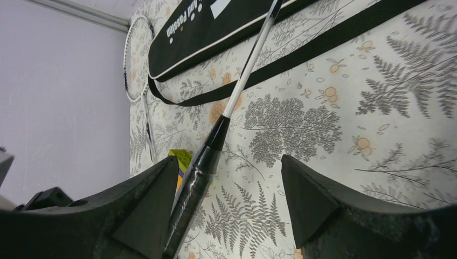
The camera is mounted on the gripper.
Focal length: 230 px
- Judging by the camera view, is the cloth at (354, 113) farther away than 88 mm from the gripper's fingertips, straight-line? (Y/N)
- Y.
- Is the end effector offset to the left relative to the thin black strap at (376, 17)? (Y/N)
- Y.
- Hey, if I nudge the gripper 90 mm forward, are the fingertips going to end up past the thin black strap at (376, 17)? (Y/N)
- N.
